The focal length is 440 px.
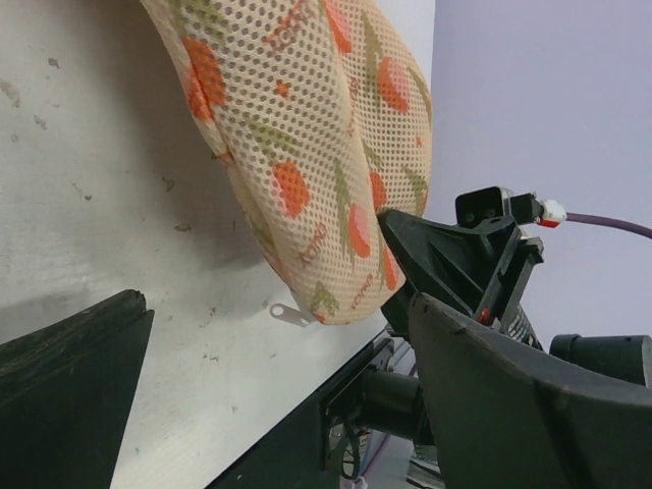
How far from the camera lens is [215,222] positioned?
0.242 metres

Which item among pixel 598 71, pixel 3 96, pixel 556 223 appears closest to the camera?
pixel 3 96

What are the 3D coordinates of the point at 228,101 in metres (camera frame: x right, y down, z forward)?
(-0.032, -0.047, 0.142)

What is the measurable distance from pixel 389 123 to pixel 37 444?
21.4 centimetres

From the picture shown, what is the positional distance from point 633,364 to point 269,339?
8.81 inches

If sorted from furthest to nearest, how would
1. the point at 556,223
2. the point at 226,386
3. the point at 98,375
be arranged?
the point at 556,223 > the point at 226,386 > the point at 98,375

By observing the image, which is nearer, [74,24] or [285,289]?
[74,24]

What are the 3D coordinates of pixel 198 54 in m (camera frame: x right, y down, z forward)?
(-0.040, -0.059, 0.135)

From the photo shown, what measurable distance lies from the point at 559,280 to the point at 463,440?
634mm

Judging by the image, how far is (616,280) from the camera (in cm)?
62.8

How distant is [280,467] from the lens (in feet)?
1.098

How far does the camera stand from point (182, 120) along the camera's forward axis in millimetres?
212

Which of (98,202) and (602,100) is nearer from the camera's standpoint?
(98,202)

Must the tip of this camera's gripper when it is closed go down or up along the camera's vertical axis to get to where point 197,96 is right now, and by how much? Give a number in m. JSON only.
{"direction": "up", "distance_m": 0.068}

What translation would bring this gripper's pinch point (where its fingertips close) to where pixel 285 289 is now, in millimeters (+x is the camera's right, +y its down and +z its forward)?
(-13, 14, 172)

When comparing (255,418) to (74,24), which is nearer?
(74,24)

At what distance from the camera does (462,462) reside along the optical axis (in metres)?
0.103

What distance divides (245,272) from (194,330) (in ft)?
0.172

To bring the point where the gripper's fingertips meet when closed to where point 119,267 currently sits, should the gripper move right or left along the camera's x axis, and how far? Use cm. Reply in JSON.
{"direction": "left", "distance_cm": 7.3}

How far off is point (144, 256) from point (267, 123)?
92 millimetres

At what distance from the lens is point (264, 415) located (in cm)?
30.7

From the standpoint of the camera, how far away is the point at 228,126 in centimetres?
14.6

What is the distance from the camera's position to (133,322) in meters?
0.129

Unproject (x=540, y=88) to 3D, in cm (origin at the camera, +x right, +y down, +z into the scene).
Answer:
(29.7, -21.8, 63.8)

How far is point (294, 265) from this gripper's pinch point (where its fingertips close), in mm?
31

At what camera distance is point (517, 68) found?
0.647 m
